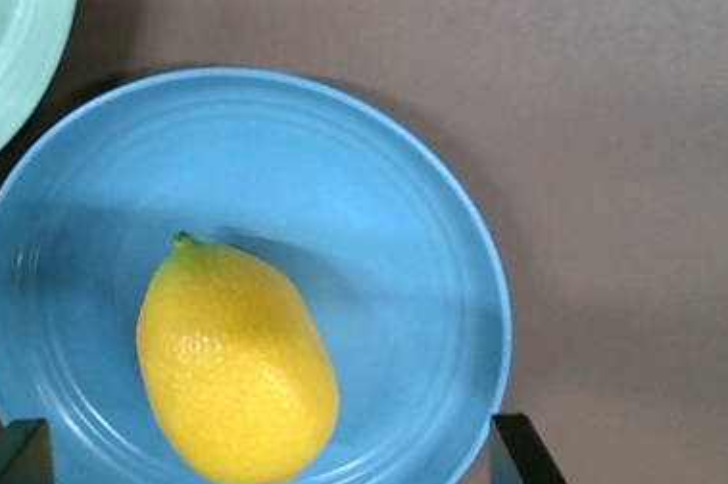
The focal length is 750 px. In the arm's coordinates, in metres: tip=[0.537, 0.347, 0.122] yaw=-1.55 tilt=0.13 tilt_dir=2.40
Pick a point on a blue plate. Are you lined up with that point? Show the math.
Blue plate: at (267, 162)
Spot straight below the gripper: (317, 251)
Error right in the picture ≈ -0.017 m
Error up in the picture ≈ 0.034 m
Picture right, in the arm's axes = (cos(yaw), sin(yaw)) = (cos(-1.55), sin(-1.55)) = (0.021, -1.000)
Picture up, in the arm's axes = (-sin(yaw), cos(yaw)) = (1.000, 0.021)
Move = error right × picture right + error up × picture up = -0.017 × (0.021, -1.000) + 0.034 × (1.000, 0.021) = (0.034, 0.018) m
Target = tip + move = (0.537, 0.347) + (0.034, 0.018) = (0.571, 0.365) m
Length of the move = √(0.034² + 0.018²) = 0.038 m
Lined up (within 0.02 m)? 0.038 ≥ 0.02, so no
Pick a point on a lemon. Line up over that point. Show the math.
Lemon: at (237, 371)
Spot straight below the gripper: (317, 251)
Error right in the picture ≈ -0.020 m
Error up in the picture ≈ -0.021 m
Picture right, in the arm's axes = (cos(yaw), sin(yaw)) = (cos(-1.55), sin(-1.55)) = (0.021, -1.000)
Picture up, in the arm's axes = (-sin(yaw), cos(yaw)) = (1.000, 0.021)
Move = error right × picture right + error up × picture up = -0.020 × (0.021, -1.000) + (-0.021) × (1.000, 0.021) = (-0.021, 0.020) m
Target = tip + move = (0.537, 0.347) + (-0.021, 0.020) = (0.516, 0.367) m
Length of the move = √((-0.021)² + 0.020²) = 0.029 m
Lined up before moving (within 0.02 m)? 0.029 ≥ 0.02, so no
